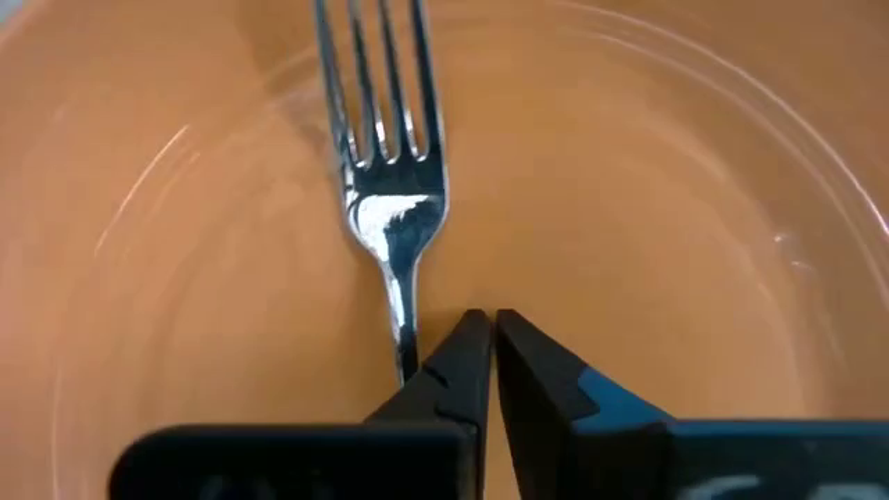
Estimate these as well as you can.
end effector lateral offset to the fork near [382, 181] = 0.025 m to the left.
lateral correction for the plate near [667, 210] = Right.
